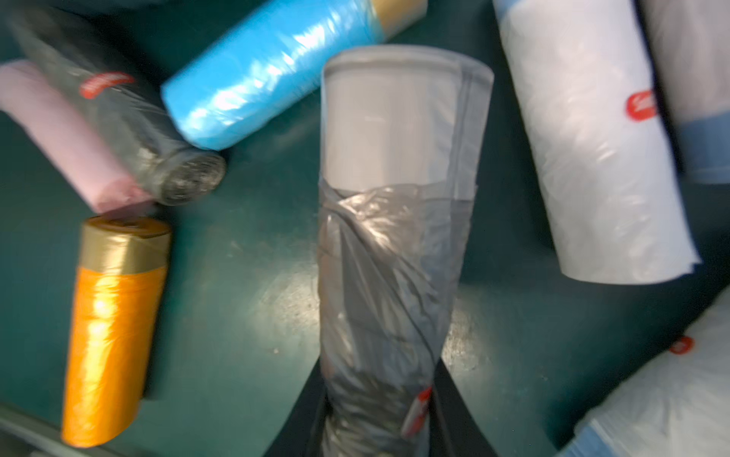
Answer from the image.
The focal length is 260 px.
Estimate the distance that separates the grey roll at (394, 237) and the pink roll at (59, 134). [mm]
Roughly 239 mm in a straight line.

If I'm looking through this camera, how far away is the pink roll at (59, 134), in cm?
17 cm from the camera.

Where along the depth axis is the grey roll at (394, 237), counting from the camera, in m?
It's 0.07 m away.

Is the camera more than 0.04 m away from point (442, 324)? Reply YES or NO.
YES

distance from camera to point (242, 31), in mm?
134 mm or so.

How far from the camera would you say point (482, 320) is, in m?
Estimated at 0.15 m.

